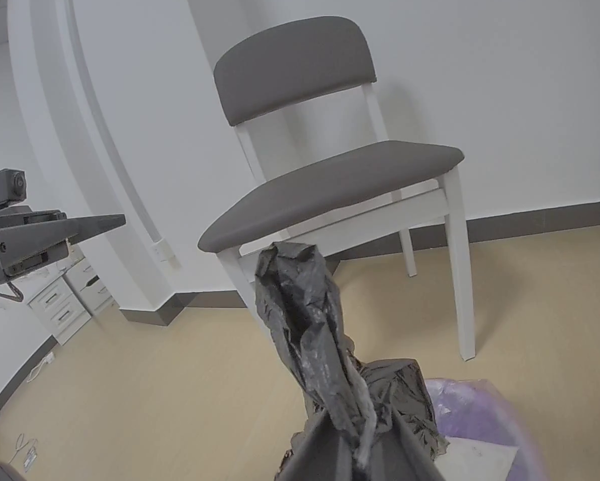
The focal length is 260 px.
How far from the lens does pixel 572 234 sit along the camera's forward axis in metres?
0.563

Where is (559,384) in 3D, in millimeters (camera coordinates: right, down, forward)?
(462, 262, 279)

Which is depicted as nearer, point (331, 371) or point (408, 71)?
point (331, 371)

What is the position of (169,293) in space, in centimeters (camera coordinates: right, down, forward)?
(-64.9, 24.6, 123.7)

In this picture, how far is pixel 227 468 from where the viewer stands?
0.449 m

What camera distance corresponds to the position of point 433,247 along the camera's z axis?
2.807 feet

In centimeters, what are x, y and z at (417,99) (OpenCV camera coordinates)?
(33.0, -42.8, 67.5)

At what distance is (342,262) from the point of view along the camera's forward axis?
1.044 metres

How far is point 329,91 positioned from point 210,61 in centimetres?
32.8

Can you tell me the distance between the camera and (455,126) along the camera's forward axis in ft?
2.152

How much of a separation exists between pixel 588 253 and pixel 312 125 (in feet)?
3.220

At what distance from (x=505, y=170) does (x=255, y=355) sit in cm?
97.0

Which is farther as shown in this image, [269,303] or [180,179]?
[180,179]

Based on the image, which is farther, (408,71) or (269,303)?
(408,71)

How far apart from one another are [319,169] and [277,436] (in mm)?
566

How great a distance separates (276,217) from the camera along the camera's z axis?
323 millimetres

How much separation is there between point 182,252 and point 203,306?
0.937 feet

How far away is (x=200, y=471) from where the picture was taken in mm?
462

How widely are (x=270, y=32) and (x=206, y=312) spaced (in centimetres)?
106.8

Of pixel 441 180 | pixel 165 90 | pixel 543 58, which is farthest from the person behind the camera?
pixel 165 90

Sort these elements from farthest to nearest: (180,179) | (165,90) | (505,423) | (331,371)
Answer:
(180,179)
(165,90)
(505,423)
(331,371)

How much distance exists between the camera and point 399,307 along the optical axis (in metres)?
0.679

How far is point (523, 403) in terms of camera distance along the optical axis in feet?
0.973
